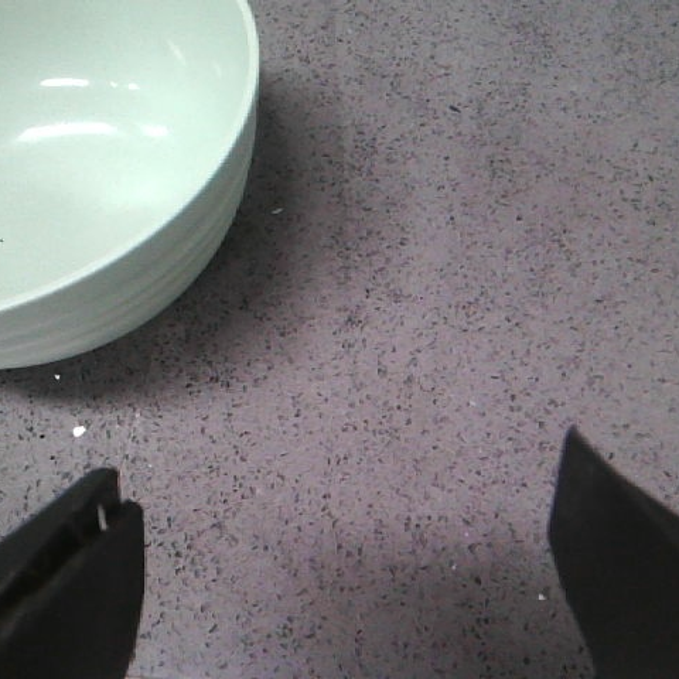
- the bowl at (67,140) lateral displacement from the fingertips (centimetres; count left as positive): 12.8
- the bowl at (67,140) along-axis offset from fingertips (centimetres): 24.3
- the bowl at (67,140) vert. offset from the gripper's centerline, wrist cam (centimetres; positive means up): 3.5
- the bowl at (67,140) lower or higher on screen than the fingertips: higher
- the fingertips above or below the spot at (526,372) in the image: below
